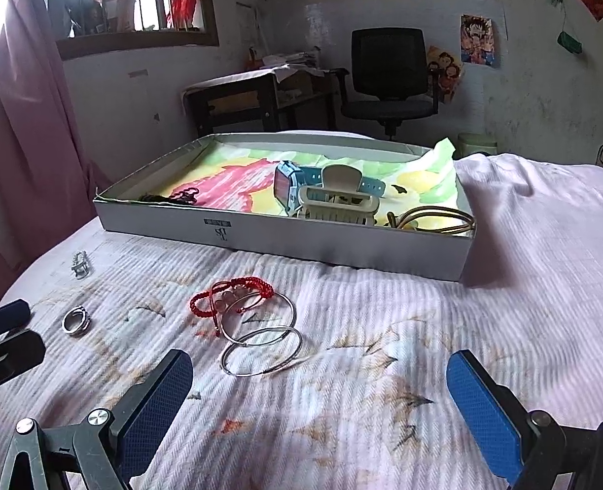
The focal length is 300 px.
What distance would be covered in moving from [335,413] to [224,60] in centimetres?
160.3

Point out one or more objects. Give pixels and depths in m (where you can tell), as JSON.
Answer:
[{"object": "blue watch", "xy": [288, 188], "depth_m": 0.254}, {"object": "gold bangle", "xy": [433, 222]}, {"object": "pink curtain", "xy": [29, 131]}, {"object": "red cord bracelet", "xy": [226, 296]}]

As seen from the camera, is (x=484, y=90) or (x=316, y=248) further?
(x=484, y=90)

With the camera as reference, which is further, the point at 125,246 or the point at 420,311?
the point at 125,246

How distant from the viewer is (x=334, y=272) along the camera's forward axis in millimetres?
196

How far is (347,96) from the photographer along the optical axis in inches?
71.47

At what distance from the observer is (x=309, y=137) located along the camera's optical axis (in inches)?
16.41

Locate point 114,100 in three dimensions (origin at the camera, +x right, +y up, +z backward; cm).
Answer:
(-59.3, 46.5, -74.7)

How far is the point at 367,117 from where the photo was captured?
1442 mm

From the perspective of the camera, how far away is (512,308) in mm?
158

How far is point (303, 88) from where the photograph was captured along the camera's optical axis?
136.4cm

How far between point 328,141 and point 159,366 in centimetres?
38.1

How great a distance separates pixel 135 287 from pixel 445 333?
19.4 centimetres

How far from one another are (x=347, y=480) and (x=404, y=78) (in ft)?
6.20

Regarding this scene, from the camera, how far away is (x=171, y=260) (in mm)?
215

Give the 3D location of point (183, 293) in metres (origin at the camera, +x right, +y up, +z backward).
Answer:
(-0.077, -0.030, -0.184)

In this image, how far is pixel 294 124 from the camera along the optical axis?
198.1 cm

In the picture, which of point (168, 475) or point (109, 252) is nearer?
point (168, 475)
